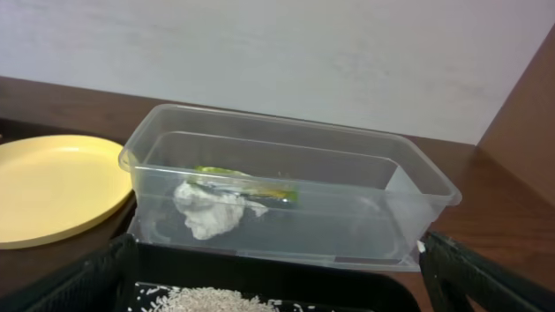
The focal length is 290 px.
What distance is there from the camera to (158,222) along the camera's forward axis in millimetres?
277

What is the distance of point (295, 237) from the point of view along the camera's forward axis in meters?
0.283

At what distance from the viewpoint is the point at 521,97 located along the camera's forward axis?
600 millimetres

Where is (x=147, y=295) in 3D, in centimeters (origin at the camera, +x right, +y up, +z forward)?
(-11.0, -11.9, 24.1)

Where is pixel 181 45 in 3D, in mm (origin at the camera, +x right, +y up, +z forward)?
(-185, 213, 544)

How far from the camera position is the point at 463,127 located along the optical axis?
664 mm

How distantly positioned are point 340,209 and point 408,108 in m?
0.458

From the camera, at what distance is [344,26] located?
541 millimetres

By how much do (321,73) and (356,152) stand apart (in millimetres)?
261

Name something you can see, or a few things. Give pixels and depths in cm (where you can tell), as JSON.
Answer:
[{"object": "clear tub", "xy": [417, 187]}, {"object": "wrapper", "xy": [250, 188], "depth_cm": 24.6}, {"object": "tissue", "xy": [206, 212], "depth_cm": 26.0}]

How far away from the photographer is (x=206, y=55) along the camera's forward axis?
556 mm

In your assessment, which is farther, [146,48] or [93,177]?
[146,48]

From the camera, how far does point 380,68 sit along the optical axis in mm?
586

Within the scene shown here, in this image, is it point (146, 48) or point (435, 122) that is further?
point (435, 122)

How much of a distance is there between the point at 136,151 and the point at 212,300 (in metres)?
0.147

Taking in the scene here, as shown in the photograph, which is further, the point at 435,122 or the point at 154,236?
the point at 435,122

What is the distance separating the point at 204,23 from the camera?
1.727 feet

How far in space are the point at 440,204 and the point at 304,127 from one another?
0.169 m
